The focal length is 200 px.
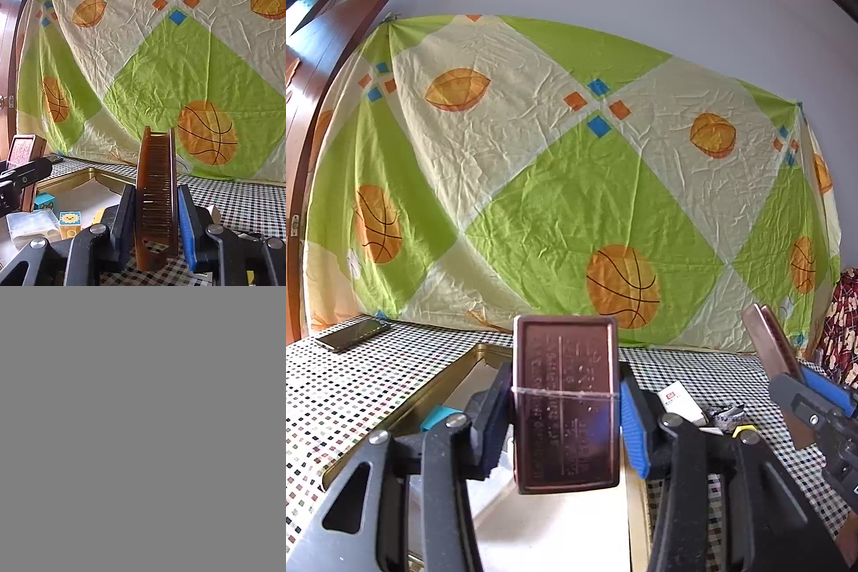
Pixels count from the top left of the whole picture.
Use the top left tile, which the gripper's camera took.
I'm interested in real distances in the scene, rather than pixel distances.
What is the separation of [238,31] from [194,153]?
0.34 meters

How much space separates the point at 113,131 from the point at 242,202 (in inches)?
16.15

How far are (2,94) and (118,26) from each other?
61.8cm

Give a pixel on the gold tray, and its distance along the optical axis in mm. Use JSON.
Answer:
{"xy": [84, 175], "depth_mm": 423}

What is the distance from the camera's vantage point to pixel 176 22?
0.46 meters

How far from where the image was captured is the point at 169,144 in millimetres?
136

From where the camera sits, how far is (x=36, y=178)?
0.15 m

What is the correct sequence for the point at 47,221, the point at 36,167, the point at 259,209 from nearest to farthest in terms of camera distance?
the point at 36,167, the point at 47,221, the point at 259,209

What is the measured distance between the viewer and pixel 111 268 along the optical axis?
0.221 ft

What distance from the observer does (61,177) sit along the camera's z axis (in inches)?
14.64

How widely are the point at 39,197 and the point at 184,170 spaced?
0.38 metres

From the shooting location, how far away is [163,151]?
133mm

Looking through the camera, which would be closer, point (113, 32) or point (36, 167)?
point (36, 167)

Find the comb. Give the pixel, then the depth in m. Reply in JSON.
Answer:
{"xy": [157, 201], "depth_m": 0.111}

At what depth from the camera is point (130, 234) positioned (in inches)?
3.57

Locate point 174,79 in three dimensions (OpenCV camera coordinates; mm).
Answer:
(78, -159, 483)

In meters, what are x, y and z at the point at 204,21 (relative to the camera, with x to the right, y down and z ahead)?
(0.153, -0.313, 0.428)

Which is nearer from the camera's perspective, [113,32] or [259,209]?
[259,209]

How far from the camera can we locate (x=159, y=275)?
19.9 centimetres
